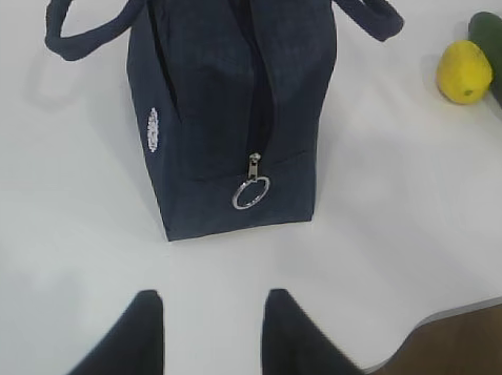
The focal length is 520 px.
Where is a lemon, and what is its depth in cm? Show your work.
Position in the image: (464, 70)
Endpoints: (440, 57), (488, 89)
Apparent span = sqrt((488 - 440)^2 + (89 - 57)^2) = 58 px
Physical span ≈ 5.4 cm
Distance = focal length * physical span / apparent span = 520 * 5.4 / 58 = 48.4 cm
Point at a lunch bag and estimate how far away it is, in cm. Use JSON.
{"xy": [223, 91], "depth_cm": 30.3}
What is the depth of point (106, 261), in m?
0.409
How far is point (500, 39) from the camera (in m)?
0.499
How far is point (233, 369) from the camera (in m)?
0.360
